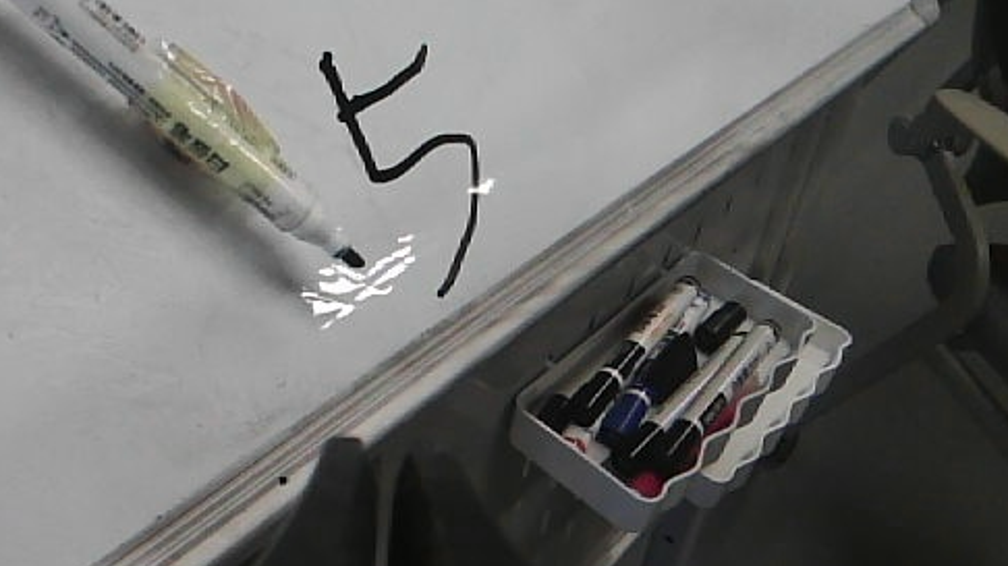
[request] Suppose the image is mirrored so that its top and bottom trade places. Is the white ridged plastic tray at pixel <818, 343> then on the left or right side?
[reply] right
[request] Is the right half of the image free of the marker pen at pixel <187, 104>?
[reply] yes
